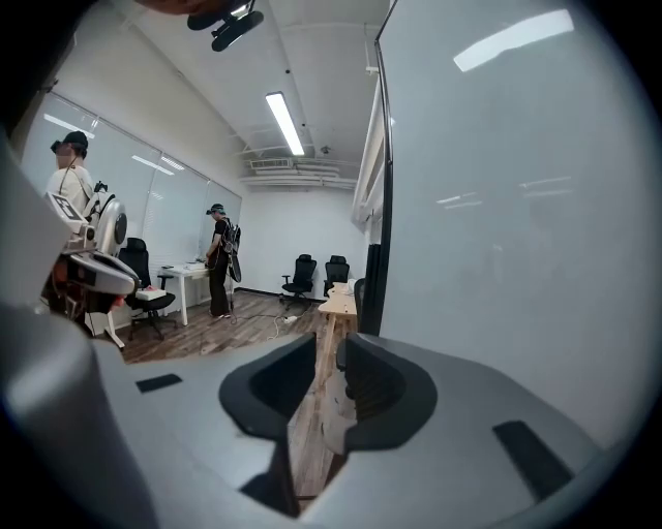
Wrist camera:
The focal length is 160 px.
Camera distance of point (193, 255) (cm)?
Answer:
Depth: 228cm.
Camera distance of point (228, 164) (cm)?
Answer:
Depth: 266cm.
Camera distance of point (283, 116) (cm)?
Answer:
Depth: 149cm.
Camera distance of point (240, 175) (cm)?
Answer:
Depth: 312cm.
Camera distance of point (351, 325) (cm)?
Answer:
Depth: 251cm.
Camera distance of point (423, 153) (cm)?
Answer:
Depth: 13cm.
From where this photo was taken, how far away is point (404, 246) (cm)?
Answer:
16cm from the camera.
